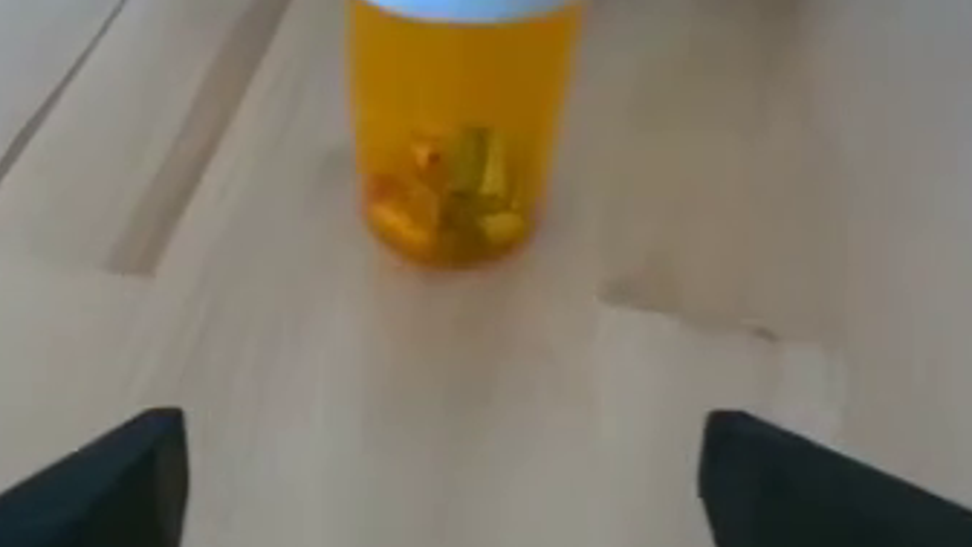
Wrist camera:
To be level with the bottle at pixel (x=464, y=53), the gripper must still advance 55 mm.
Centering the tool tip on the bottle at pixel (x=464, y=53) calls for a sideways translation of 5 mm right.
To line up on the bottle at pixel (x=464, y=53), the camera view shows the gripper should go up.
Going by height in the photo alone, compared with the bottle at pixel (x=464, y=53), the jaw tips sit lower.
